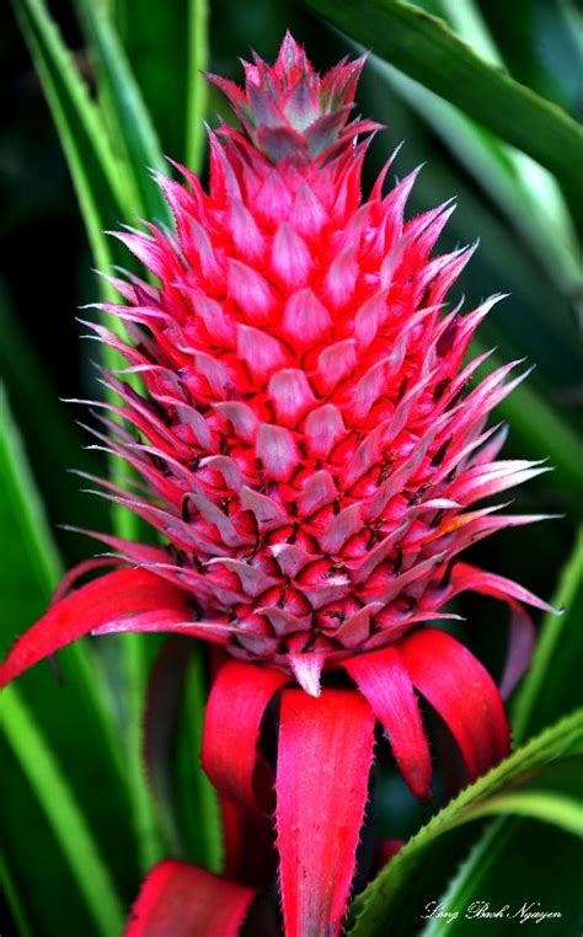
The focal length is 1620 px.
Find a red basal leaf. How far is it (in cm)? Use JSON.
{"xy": [459, 696], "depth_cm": 34.3}
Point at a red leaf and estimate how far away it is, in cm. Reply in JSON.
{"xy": [396, 713], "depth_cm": 33.5}
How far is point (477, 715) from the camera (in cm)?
34.6
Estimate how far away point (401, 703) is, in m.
0.34
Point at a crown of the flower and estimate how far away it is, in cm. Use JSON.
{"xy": [295, 105], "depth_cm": 32.8}
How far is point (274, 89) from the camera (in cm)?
33.1
